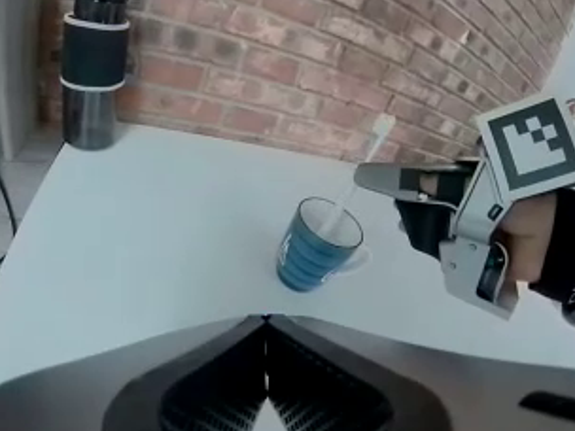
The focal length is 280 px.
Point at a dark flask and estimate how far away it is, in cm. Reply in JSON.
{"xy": [93, 57], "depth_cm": 31.5}
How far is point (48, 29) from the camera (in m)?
0.36
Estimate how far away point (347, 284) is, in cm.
37.1
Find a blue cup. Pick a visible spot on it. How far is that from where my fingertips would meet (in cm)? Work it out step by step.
Where the fingertips would meet: pixel (282, 313), depth ≈ 11.0 cm
Blue cup: pixel (318, 246), depth ≈ 26.7 cm
Ahead = object depth - fingertip depth = 26.7 - 11.0 = 15.7 cm
Right of the fingertips ≈ 4.5 cm
Down from the fingertips ≈ 0.8 cm
Distance = √(ahead² + right² + down²) = √(15.7² + 4.5² + 0.8²) = 16.4 cm
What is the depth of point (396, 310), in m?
0.36
